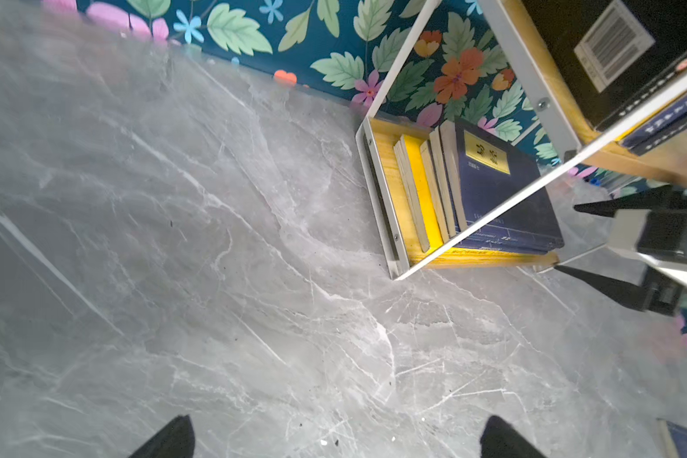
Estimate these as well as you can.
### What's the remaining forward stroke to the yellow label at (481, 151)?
Approx. 0.315 metres

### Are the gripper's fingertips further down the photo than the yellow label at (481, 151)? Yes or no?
Yes

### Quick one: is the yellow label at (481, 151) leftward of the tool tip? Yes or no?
No

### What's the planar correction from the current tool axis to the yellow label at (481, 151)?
Right: 0.177 metres, up: 0.044 metres

